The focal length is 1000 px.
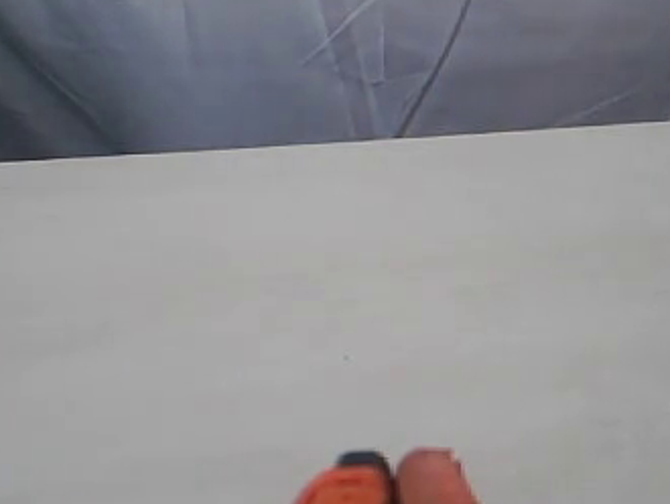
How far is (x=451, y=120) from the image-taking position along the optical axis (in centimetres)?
85.3

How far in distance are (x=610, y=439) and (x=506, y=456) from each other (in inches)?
1.79

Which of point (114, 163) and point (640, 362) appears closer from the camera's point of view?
point (640, 362)

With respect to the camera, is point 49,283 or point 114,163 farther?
point 114,163

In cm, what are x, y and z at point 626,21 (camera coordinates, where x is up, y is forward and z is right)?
(19.0, 81.5, 24.0)

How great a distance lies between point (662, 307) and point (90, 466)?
0.941ft

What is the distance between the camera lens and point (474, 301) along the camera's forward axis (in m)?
0.516

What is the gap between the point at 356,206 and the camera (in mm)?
617

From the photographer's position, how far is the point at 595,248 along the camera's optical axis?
0.560 metres

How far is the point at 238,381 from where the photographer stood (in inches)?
18.25

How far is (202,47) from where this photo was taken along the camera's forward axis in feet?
2.692

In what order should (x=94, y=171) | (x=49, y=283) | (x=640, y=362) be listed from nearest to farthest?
(x=640, y=362) < (x=49, y=283) < (x=94, y=171)

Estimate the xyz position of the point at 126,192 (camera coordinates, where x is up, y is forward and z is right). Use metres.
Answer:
(0.038, 0.646, -0.132)

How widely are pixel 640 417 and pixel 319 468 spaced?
0.141 m

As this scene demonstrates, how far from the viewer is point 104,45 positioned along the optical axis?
0.842 metres

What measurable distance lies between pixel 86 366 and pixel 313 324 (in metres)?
0.110

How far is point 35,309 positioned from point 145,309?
5.6 cm

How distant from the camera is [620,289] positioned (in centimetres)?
52.0

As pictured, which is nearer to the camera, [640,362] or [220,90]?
[640,362]

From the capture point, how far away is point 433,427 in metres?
0.428

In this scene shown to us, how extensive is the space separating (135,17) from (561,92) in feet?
1.174

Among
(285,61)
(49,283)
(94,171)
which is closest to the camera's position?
(49,283)

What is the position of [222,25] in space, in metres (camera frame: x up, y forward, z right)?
(0.182, 0.811, -0.090)
